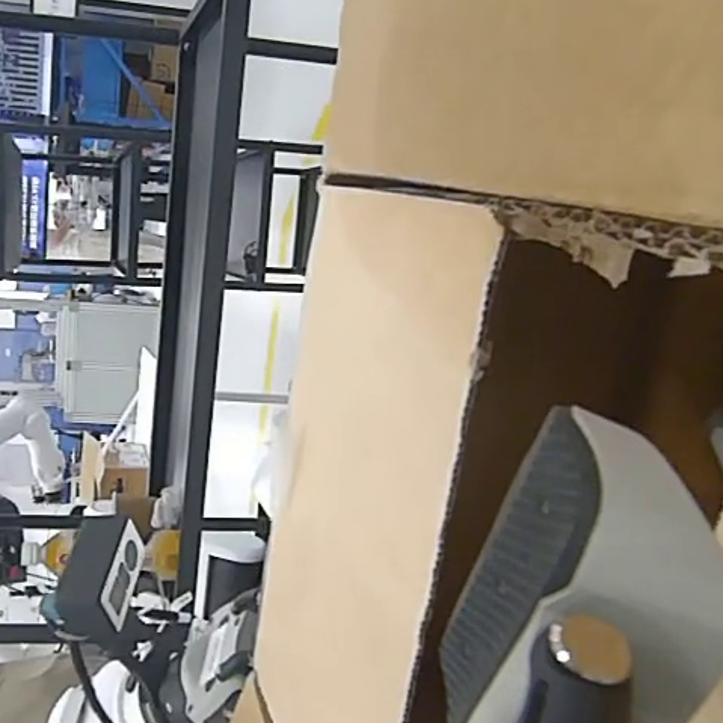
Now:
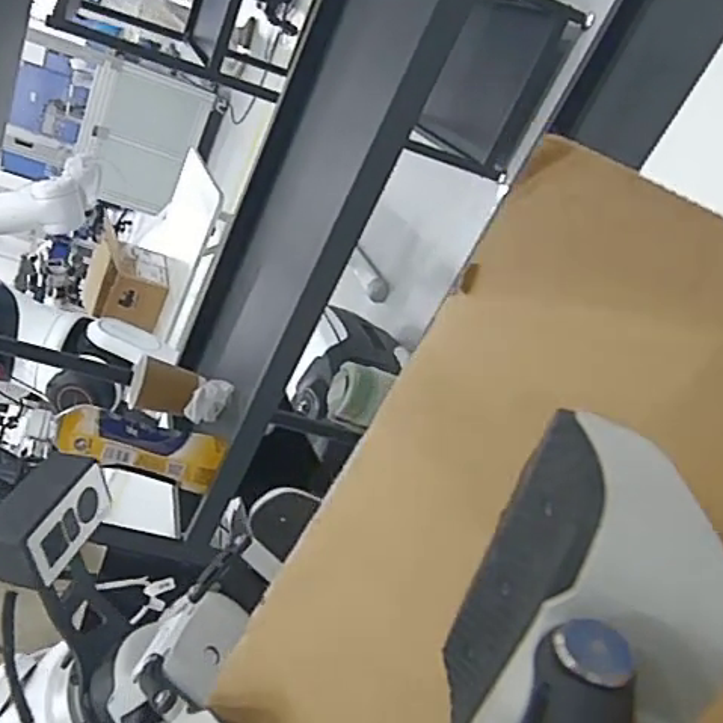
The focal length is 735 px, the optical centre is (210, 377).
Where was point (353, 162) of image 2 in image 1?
[198, 286]
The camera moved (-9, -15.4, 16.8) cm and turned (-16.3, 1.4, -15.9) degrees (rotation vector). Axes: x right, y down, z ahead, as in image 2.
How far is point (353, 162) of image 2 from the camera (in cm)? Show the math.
In image 1: (198, 286)
Lens distortion: small
With the camera's turn undone = (198, 286) rotated by (16.3, -1.4, 15.9) degrees = (236, 60)
Parallax in x = 236 - 353 = -117 px
Pixels from centre = 236 - 210 = 26 px
Depth = (focal length * move right - pixels from centre * move ahead) / parallax = (735 * (-9) - 26 * 16.8) / (-117) = (-6615 - 436.8) / (-117) = -7051.8 / (-117) = 60.3 cm
